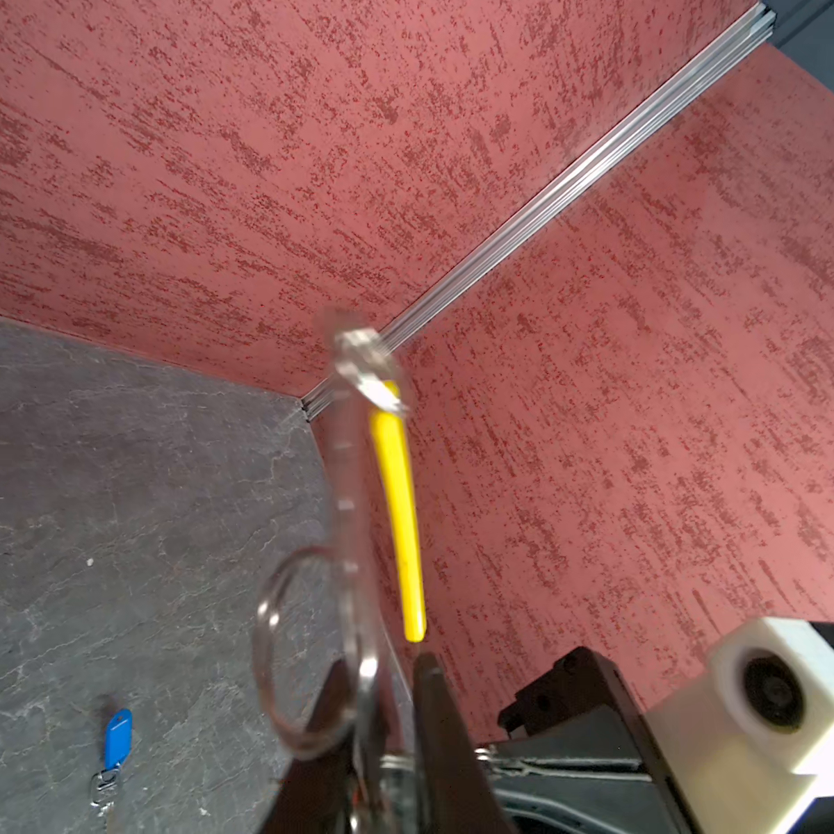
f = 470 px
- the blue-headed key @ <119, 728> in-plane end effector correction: 224 millimeters left and 316 millimeters down
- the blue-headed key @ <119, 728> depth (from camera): 401 millimeters
